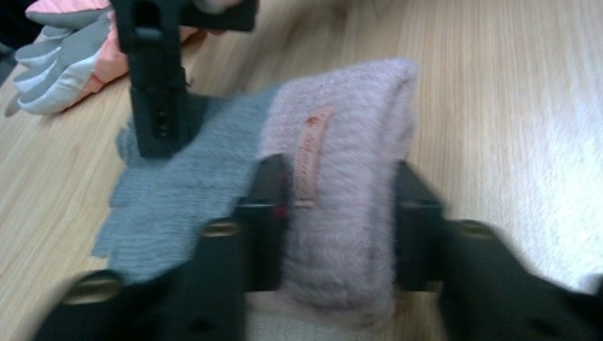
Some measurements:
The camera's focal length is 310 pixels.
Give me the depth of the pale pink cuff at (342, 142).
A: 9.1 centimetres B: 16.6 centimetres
A
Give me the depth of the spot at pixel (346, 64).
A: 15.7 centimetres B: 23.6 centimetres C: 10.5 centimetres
A
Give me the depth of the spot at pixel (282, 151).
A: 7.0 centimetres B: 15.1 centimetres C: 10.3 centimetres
C
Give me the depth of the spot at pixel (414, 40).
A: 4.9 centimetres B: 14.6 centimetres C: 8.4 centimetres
B
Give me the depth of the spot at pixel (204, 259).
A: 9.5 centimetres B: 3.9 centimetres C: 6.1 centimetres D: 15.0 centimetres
C
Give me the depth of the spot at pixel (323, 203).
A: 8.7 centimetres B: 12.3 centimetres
A
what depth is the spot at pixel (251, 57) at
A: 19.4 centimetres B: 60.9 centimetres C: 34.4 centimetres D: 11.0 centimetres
A
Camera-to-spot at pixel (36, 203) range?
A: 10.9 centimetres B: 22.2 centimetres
B
